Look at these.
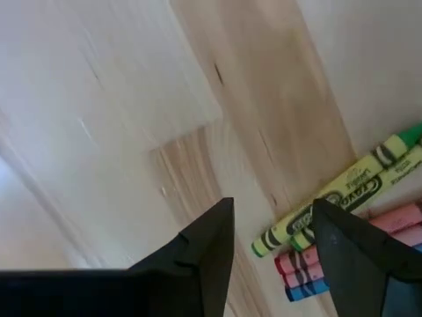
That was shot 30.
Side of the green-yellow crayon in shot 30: right.
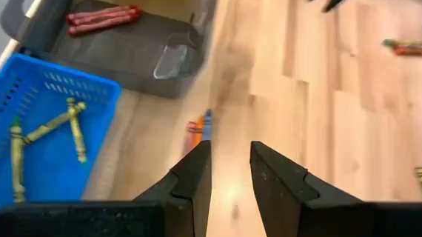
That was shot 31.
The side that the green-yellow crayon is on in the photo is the left.
